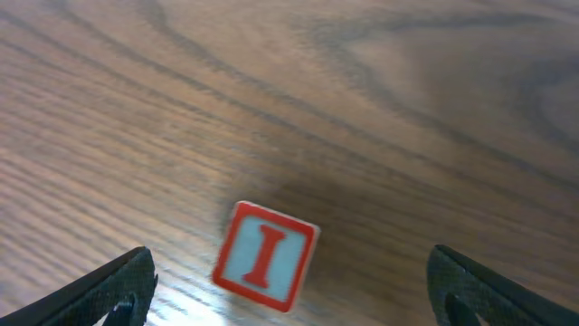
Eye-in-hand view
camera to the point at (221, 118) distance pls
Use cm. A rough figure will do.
Roughly 15 cm.

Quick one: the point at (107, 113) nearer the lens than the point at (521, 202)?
No.

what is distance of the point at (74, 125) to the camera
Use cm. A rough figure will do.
Roughly 15 cm.

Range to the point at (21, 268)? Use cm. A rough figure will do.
Roughly 14 cm.

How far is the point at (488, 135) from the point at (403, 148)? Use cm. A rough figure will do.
Roughly 4 cm.

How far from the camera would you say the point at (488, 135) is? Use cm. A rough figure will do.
Roughly 13 cm.

